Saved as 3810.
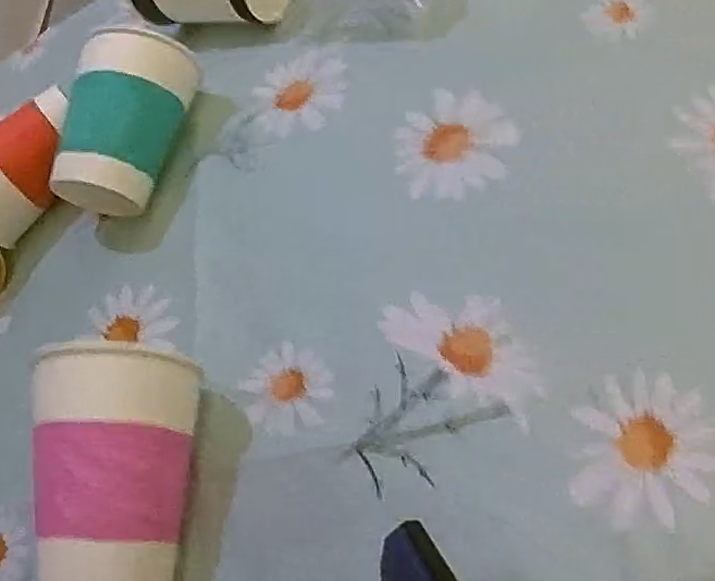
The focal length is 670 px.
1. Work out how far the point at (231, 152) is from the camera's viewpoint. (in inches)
13.8 inches.
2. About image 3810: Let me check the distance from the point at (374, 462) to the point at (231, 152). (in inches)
7.5 inches.
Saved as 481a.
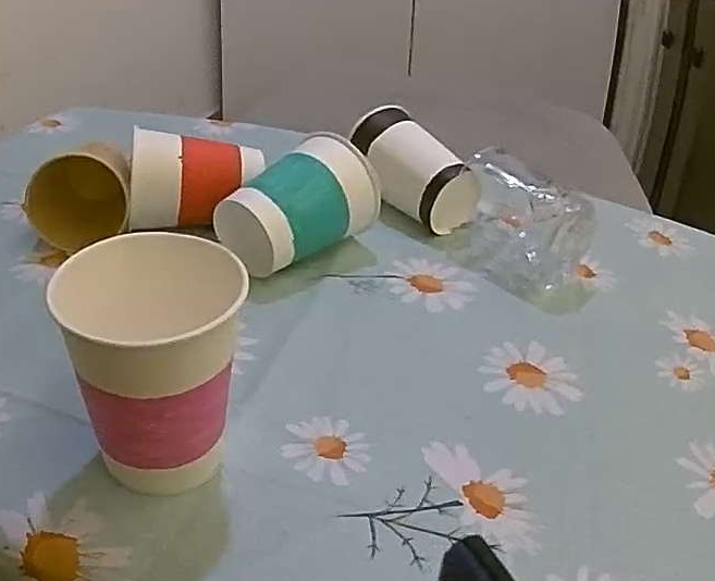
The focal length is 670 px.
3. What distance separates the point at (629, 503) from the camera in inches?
11.5 inches.
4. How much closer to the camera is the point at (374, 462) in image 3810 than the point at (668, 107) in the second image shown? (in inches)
37.5 inches.
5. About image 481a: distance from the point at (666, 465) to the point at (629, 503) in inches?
1.6 inches.
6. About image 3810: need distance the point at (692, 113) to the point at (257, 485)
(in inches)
9.5 inches.
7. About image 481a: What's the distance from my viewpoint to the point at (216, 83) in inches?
69.7 inches.
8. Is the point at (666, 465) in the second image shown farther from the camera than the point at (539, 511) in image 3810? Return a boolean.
True
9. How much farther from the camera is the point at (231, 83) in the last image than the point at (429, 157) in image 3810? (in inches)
57.1 inches.
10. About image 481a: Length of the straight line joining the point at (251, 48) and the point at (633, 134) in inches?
38.6 inches.
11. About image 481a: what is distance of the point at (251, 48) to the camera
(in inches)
66.3 inches.
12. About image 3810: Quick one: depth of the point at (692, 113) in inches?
10.0 inches.
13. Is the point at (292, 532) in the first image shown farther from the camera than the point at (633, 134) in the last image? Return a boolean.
False
